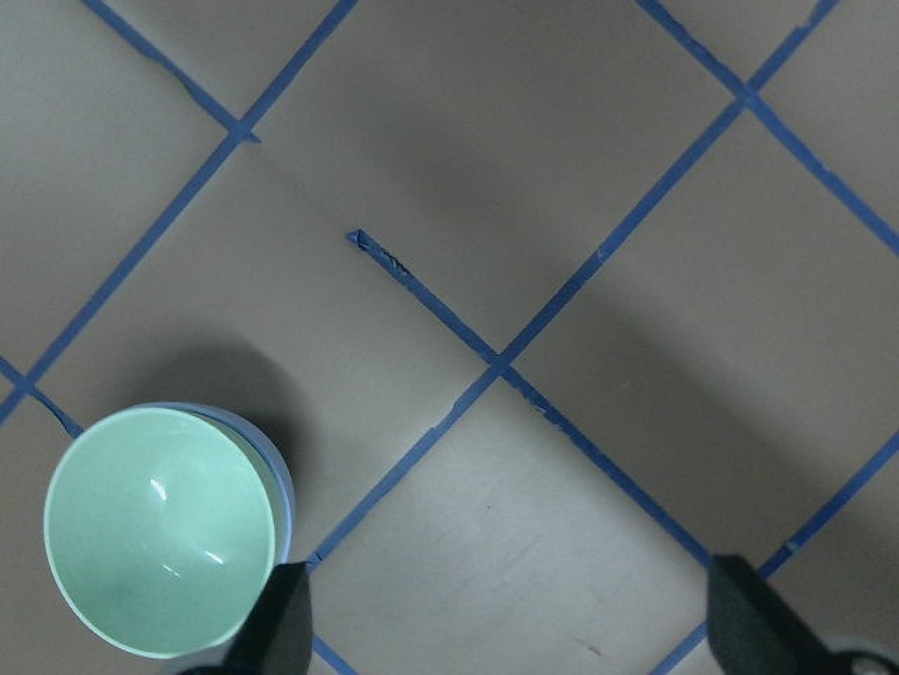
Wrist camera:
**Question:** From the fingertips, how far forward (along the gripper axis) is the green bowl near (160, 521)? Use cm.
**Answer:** 28.0 centimetres or so.

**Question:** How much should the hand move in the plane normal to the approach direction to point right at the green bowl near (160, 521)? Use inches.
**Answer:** You'd move 8.6 inches to the left and 4.0 inches down.

